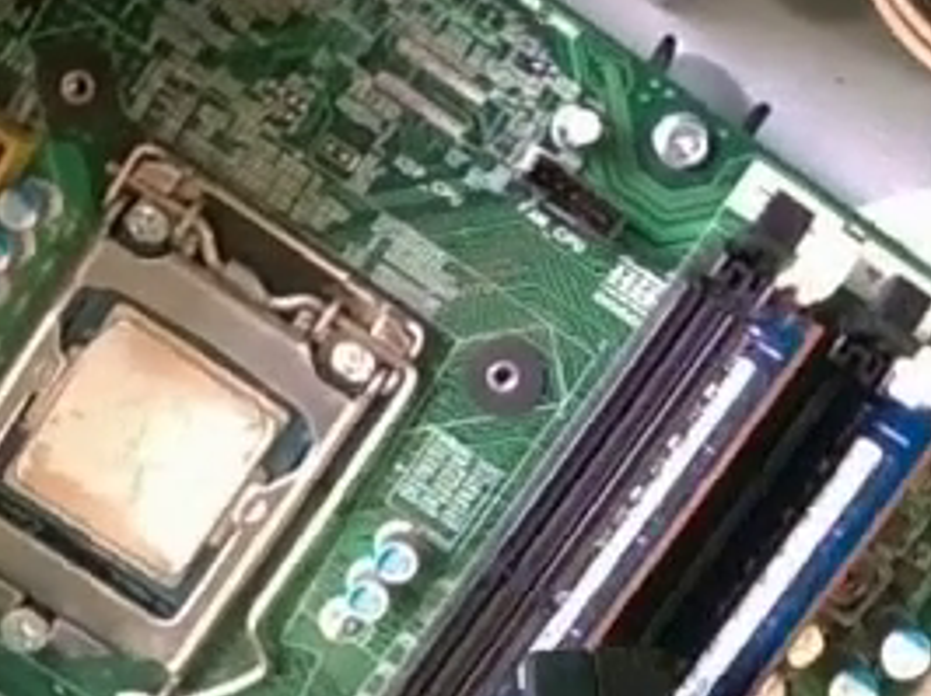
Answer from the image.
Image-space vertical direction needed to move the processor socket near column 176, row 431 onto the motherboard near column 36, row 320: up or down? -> up
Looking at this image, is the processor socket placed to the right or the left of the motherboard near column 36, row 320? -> right
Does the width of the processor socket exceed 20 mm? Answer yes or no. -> Yes
